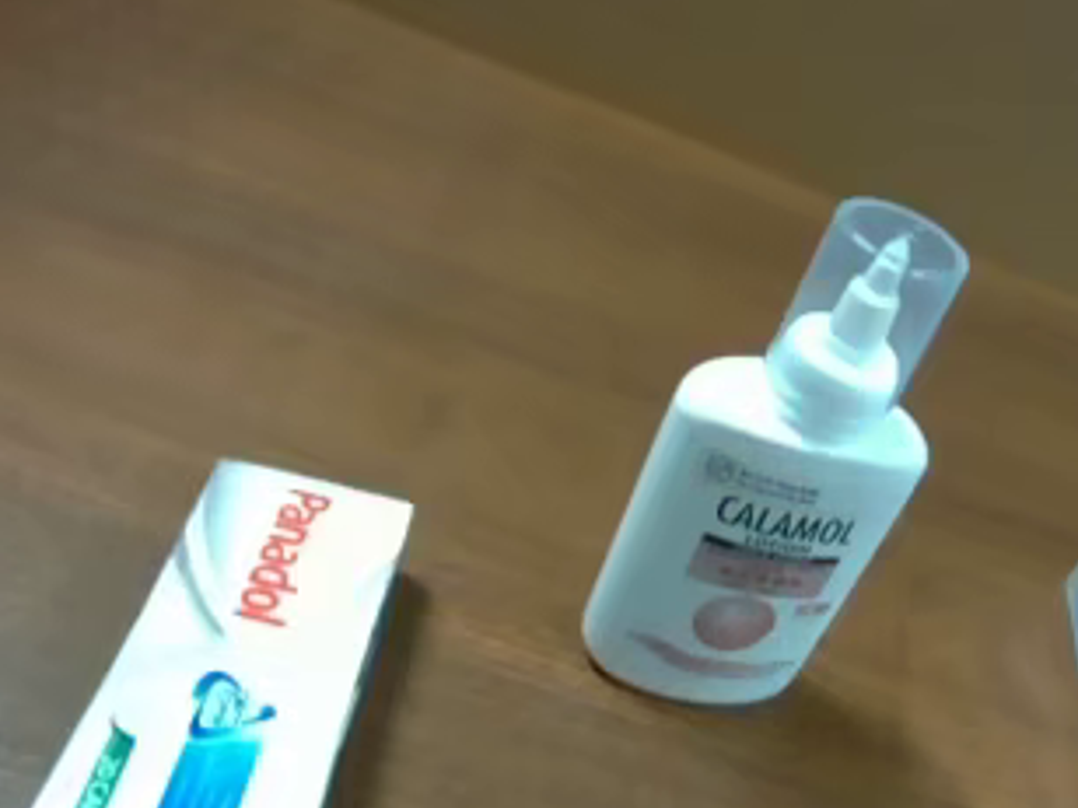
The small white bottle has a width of 0.060 metres.
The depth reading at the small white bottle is 0.251 metres.
